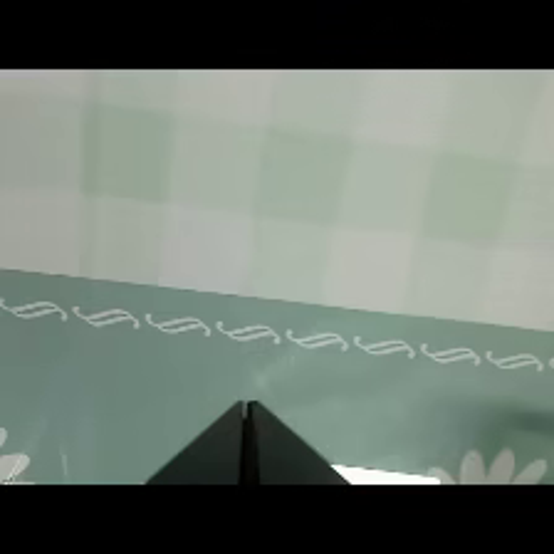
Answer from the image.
**How much distance separates the camera from the surface at <485, 147>, in inches? Return JSON.**
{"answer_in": 11.1}

**Say which is more distant from the camera: the surface at <401, 453> or the surface at <25, 129>. Return JSON.**
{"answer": "surface at <401, 453>"}

**Which sits closer to the camera, the surface at <520, 431> or the surface at <493, 124>, in this frame? Return JSON.**
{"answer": "surface at <493, 124>"}

**Depth to the surface at <28, 317>, please. [inches] Return JSON.**
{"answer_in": 11.9}

**How far away does the surface at <305, 295> sit from the point where this was shot, in inches? Return JSON.**
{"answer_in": 12.0}

**Next, the distance between the surface at <493, 124> and the surface at <28, 317>. [inches] Return JSON.**
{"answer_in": 10.0}

